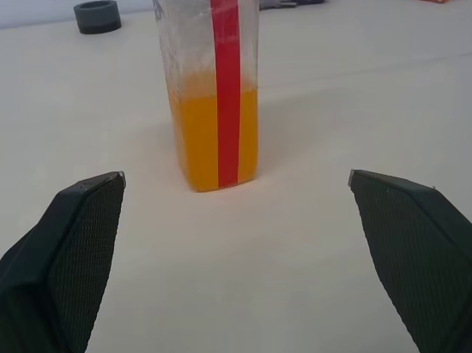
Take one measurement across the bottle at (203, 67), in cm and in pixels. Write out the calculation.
Physical span ~ 4.8 cm
Edges: (164, 69), (257, 66)
Span in the image = sqrt((257 - 164)**2 + (69 - 66)**2) = 93 px
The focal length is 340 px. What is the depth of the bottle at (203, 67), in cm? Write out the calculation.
Distance from the camera = focal length * physical span / span in the image = 340 * 4.8 / 93 = 17.5 cm
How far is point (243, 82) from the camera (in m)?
0.172
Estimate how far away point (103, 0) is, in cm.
54.8
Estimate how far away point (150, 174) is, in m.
0.216
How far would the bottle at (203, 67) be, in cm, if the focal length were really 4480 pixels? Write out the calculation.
Distance from the camera = focal length * physical span / span in the image = 4480 * 4.8 / 93 = 231.2 cm
